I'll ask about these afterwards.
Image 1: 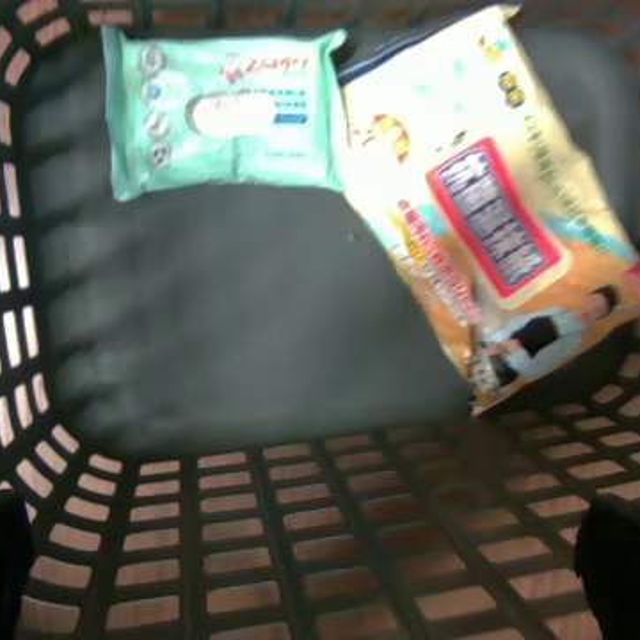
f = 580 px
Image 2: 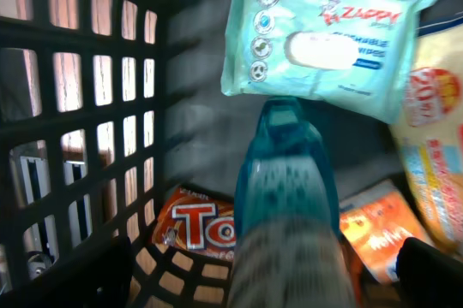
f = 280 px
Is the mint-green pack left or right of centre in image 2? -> right
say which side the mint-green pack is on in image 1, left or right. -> left
